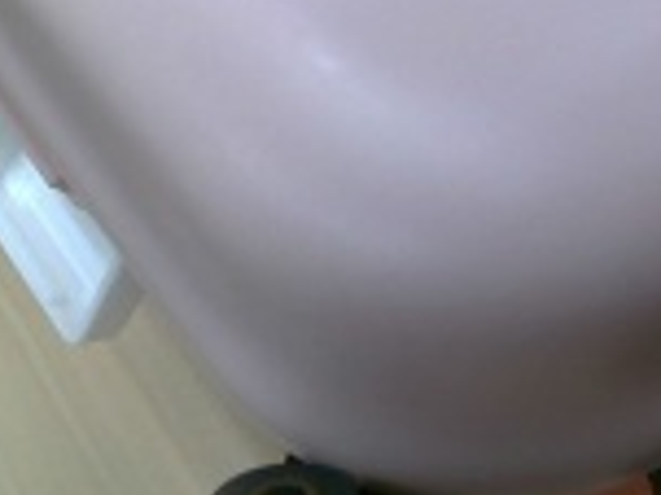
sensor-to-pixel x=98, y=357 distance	28.8 cm
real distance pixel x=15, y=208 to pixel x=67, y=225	1.4 cm
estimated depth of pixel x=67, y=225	17.5 cm
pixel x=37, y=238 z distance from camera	17.9 cm
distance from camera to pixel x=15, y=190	18.4 cm
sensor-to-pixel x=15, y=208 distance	18.3 cm
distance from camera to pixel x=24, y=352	29.8 cm
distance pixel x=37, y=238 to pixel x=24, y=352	12.8 cm
